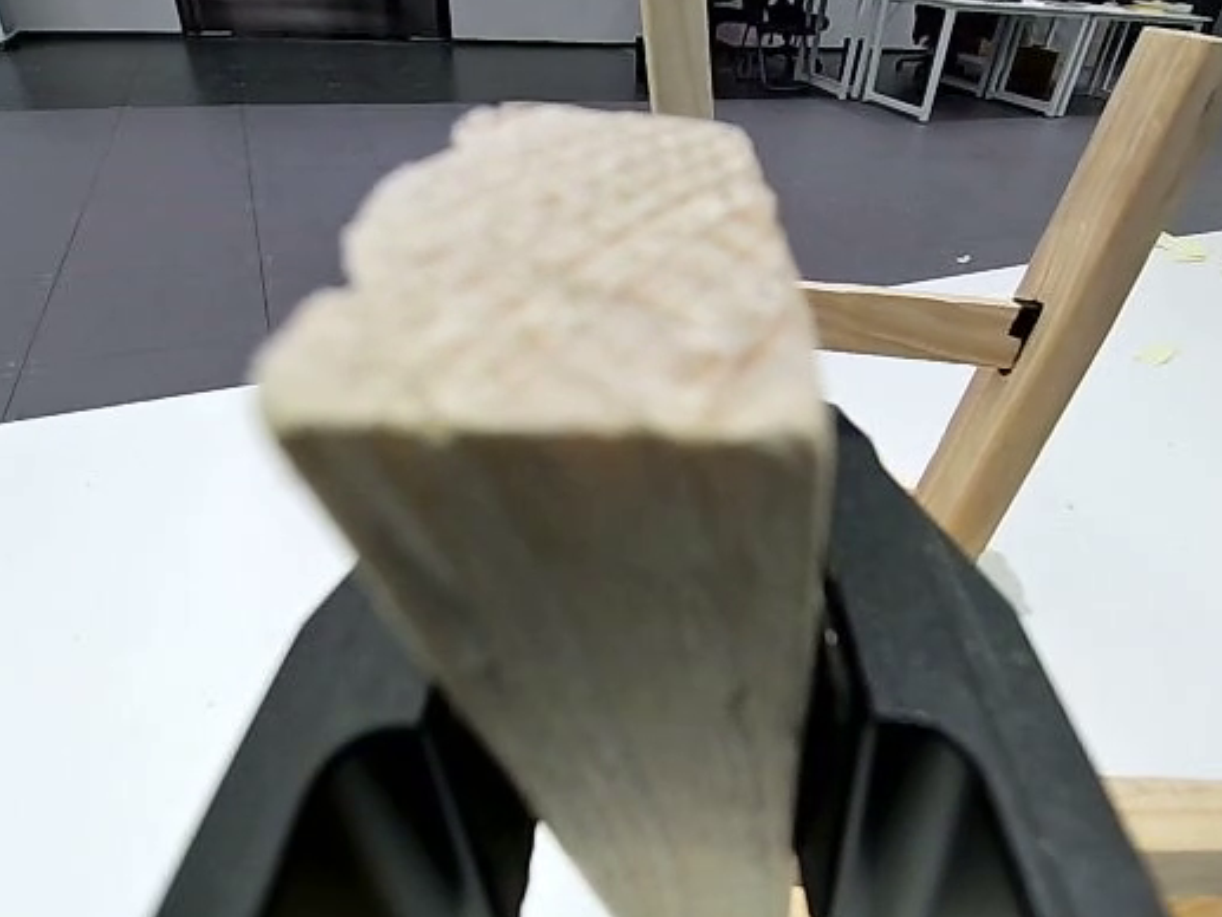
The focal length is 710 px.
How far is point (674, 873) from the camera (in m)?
0.076
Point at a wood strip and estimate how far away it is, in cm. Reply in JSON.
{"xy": [554, 412], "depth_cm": 4.2}
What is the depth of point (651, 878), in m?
0.076
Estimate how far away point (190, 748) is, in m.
0.208
